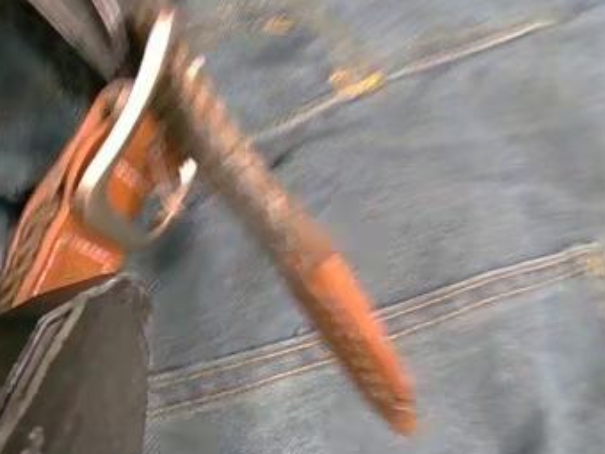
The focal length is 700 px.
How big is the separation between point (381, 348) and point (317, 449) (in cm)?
6.8

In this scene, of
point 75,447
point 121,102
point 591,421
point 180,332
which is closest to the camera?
point 75,447

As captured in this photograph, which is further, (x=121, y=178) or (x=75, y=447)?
(x=121, y=178)

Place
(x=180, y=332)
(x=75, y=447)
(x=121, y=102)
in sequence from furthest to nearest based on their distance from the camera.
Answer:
(x=180, y=332) > (x=121, y=102) > (x=75, y=447)

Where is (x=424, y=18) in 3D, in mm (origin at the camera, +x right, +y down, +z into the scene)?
(49, -83, 278)

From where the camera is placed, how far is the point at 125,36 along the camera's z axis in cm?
13.2

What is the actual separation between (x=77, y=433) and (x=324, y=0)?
216mm

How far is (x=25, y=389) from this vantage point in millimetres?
66

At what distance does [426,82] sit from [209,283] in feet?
0.398

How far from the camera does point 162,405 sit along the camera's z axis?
7.03 inches

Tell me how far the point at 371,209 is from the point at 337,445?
77mm

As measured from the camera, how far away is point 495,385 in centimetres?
22.3

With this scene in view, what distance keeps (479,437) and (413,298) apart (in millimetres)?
48

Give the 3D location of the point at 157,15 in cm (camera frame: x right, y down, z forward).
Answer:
(-2.7, -3.9, 13.1)

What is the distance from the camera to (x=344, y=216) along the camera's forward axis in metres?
0.225

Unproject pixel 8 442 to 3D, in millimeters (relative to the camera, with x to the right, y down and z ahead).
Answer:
(-26, 19, 61)

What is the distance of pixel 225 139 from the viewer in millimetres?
132

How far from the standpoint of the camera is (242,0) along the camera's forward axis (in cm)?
24.2

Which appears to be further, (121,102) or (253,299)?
(253,299)

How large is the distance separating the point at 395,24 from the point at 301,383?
0.147 metres

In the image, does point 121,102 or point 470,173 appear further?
point 470,173

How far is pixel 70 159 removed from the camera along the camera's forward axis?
0.122m

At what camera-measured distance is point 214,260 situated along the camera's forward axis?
19.8cm
